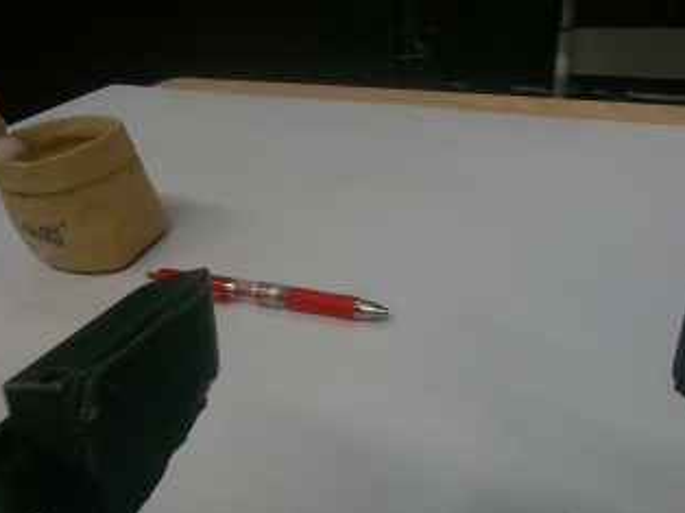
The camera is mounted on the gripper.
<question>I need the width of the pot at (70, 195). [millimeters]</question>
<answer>Something like 80 mm.</answer>
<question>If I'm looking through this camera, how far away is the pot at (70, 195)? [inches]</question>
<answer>About 10 in from the camera.</answer>
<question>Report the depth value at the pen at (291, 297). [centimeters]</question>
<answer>I'd estimate 24 cm.</answer>
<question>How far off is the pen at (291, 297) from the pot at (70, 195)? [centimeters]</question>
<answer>That's roughly 14 cm.</answer>
